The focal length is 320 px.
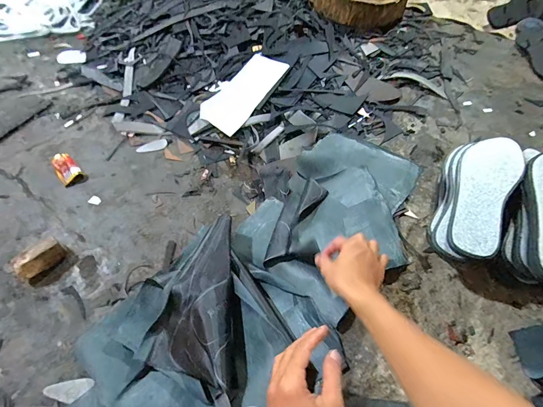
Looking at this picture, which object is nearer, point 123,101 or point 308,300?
point 308,300

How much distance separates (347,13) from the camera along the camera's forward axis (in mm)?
968

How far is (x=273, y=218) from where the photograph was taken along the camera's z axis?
2.212 feet

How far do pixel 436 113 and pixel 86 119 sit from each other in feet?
3.051

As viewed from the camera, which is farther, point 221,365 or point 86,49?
point 86,49

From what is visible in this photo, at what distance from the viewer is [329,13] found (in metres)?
0.998

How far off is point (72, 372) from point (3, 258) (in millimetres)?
282

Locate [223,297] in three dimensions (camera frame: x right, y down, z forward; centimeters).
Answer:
(-7.9, 15.8, 54.9)

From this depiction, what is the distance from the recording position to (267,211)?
688mm

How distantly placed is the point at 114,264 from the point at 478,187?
69.1 cm

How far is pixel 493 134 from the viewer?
28.83 inches

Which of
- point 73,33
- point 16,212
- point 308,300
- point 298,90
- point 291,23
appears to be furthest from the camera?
point 73,33

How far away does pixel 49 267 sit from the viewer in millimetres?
617

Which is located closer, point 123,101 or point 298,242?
point 298,242

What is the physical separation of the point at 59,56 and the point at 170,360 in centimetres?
101.4

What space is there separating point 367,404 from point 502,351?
24.7 centimetres

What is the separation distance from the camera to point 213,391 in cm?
49.8

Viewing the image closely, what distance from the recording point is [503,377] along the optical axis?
48.1 cm

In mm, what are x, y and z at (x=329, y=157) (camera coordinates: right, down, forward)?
(139, -111, 740)

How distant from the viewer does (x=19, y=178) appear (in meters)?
0.763

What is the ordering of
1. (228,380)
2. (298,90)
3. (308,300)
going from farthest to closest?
(298,90) → (308,300) → (228,380)

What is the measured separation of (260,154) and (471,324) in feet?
1.817

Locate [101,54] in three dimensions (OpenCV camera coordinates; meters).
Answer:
(-0.532, -0.473, 1.005)
